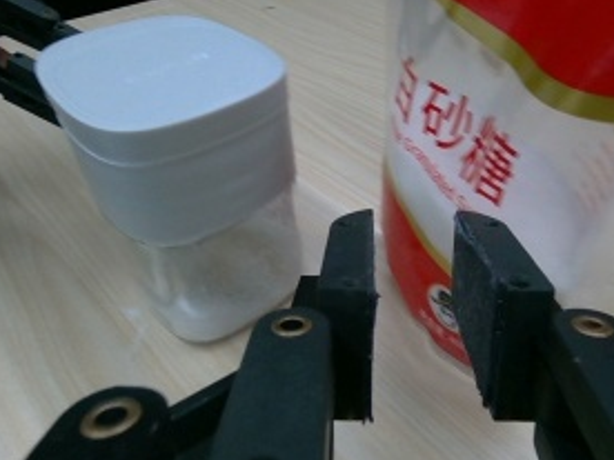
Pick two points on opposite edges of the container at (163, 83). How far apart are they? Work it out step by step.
True span ≈ 7.5 cm
Opposite edges: (101, 207), (288, 120)
Apparent span = √((288 - 101)² + (207 - 120)²) = 206 px
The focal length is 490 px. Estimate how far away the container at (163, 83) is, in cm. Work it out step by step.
Distance = focal length × true span / apparent span = 490 × 7.5 / 206 = 17.8 cm
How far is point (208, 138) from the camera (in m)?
0.160
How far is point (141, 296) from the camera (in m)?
0.238
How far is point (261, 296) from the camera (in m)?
0.232
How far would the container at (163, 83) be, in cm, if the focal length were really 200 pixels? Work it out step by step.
Distance = focal length × true span / apparent span = 200 × 7.5 / 206 = 7.3 cm
